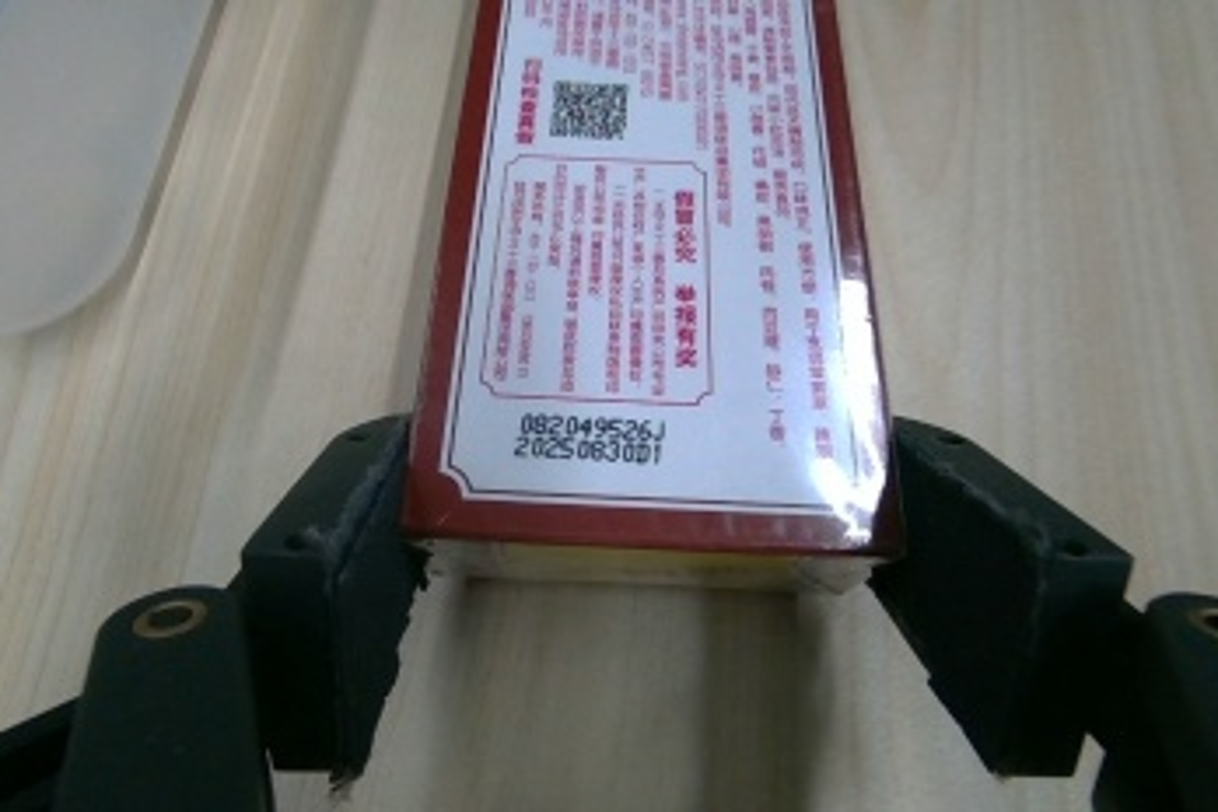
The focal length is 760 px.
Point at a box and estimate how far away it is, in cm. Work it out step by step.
Position in the image: (652, 421)
Endpoints: (435, 292), (869, 292)
Size in pixels = 869 - 435 = 434 px
Physical size ≈ 5.0 cm
Distance = focal length * physical size / size in pixels = 760 * 5.0 / 434 = 8.8 cm
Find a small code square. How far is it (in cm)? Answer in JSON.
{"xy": [589, 110], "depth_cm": 9.7}
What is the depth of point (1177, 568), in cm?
12.0
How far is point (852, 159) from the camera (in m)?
0.095
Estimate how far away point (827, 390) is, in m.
0.084
